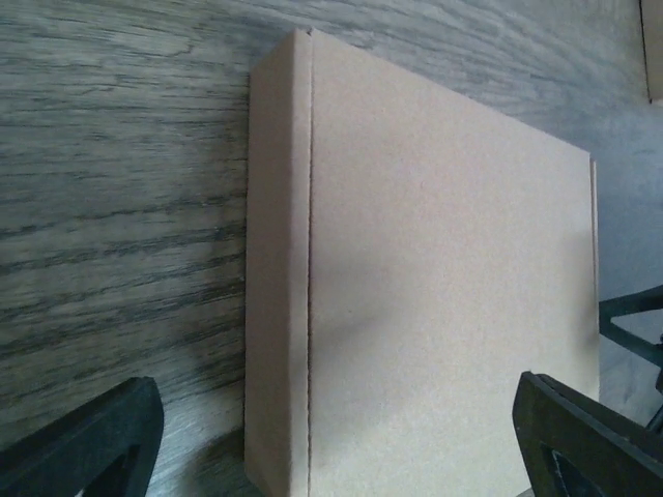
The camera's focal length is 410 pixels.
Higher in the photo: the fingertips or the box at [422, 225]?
The box at [422, 225]
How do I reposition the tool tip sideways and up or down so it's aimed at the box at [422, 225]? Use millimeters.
Right by 28 mm, up by 22 mm
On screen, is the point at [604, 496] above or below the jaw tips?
Below
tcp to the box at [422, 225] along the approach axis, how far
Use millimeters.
56 mm
